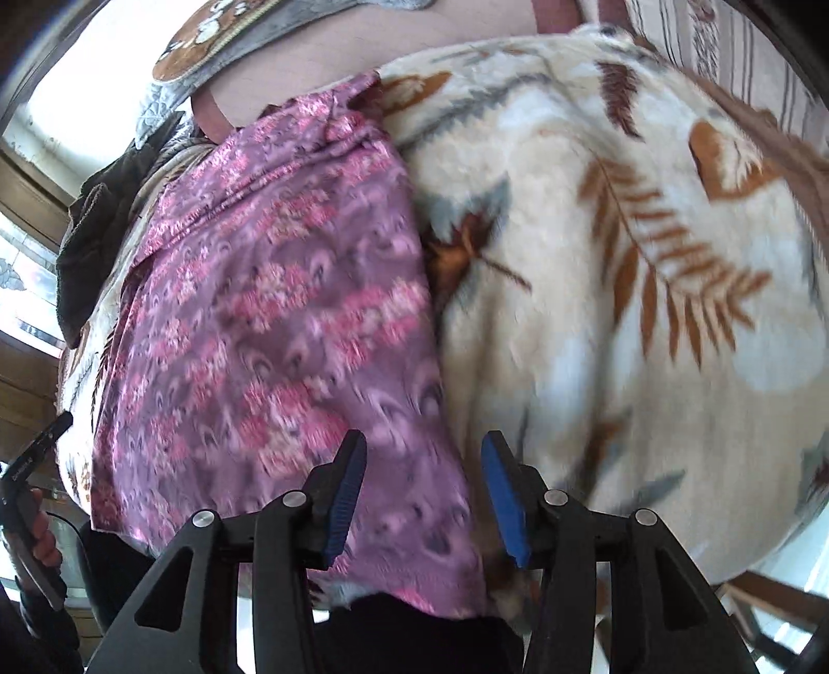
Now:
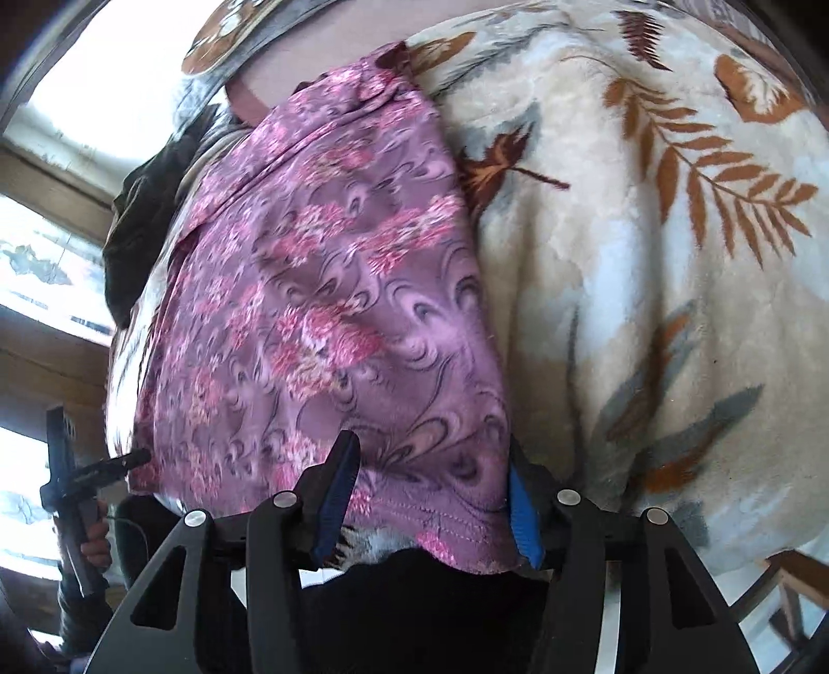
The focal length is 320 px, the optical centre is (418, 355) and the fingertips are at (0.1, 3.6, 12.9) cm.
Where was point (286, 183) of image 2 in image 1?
[246, 229]
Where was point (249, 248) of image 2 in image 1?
[209, 298]
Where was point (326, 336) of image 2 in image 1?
[295, 417]
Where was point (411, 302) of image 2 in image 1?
[377, 398]
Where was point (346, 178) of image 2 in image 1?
[310, 239]
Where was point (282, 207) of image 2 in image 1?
[243, 259]
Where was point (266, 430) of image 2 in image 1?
[239, 496]
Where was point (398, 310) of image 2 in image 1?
[365, 401]
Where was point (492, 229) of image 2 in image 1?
[455, 325]
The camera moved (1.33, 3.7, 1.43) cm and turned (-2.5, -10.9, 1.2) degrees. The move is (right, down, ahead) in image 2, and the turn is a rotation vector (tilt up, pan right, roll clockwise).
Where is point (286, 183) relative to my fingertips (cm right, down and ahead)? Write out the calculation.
Same point in image 1: (246, 229)
Lens distortion: too large to triangulate
Depth by eye ≈ 24.4 cm
Right of the camera ≈ -12.1 cm
Down from the camera ≈ -15.7 cm
From the fingertips = (right, down, depth) − fingertips = (-12.1, -15.7, 24.4) − (0.1, 3.6, 12.9) = (-12.2, -19.3, 11.5) cm
Would closing now pinch that exact spot? no
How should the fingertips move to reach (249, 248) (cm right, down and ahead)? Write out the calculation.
Same point in image 1: (209, 298)
Lens distortion: too large to triangulate
Depth by eye ≈ 24.5 cm
Right of the camera ≈ -15.0 cm
Down from the camera ≈ -9.5 cm
From the fingertips = (right, down, depth) − fingertips = (-15.0, -9.5, 24.5) − (0.1, 3.6, 12.9) = (-15.1, -13.1, 11.6) cm
Would closing now pinch that exact spot? no
